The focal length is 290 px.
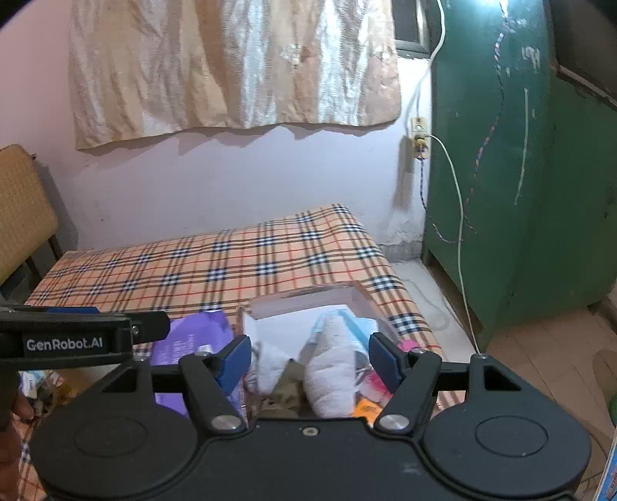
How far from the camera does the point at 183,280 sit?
20.33 inches

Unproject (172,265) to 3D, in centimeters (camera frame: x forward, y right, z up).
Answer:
(55.9, -28.9, 1.1)

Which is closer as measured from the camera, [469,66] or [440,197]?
[469,66]

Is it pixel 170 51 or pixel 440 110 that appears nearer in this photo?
pixel 170 51

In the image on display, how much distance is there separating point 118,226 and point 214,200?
0.471 metres

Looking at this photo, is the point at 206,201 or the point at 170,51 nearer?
the point at 170,51

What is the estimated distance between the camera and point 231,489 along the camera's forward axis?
0.123 ft

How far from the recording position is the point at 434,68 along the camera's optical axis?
0.795 meters

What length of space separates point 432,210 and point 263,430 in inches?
45.95

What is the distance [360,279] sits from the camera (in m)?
0.489

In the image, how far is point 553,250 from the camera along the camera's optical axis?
59.8cm

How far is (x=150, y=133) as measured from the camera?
836 mm

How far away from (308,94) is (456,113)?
50.9 cm

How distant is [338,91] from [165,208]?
80.0 cm

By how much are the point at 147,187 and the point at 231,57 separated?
59.5cm

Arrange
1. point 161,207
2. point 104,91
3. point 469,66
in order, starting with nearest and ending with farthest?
1. point 469,66
2. point 104,91
3. point 161,207

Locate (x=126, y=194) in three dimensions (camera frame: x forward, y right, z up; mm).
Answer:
(981, -755, 316)

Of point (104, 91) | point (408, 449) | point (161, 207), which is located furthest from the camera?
point (161, 207)

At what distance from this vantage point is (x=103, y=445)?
0.040 meters

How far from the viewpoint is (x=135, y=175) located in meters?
0.948

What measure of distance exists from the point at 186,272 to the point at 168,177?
0.647 m

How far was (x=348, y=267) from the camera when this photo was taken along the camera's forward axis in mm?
515

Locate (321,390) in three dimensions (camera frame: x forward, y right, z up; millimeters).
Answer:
(263, 11, -116)
